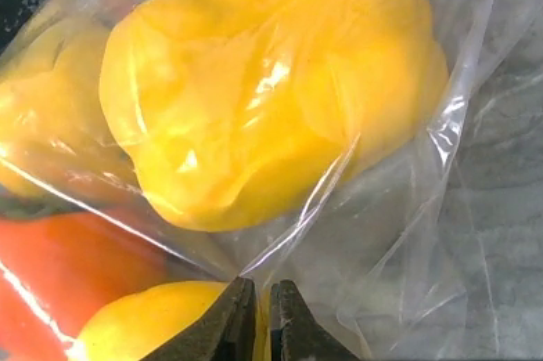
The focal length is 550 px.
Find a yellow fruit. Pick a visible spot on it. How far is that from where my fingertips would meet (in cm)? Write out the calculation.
Where the fingertips would meet: at (273, 283), depth ~ 14.9 cm
Yellow fruit: at (261, 72), depth ~ 13.1 cm
Ahead = object depth - fingertip depth = 13.1 - 14.9 = -1.8 cm
Right of the fingertips ~ -0.3 cm
Down from the fingertips ~ -5.3 cm
Distance = sqrt(ahead**2 + right**2 + down**2) = sqrt((-1.8)**2 + (-0.3)**2 + (-5.3)**2) = 5.6 cm
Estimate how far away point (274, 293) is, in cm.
12.6
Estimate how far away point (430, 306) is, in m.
0.170
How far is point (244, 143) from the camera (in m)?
0.133
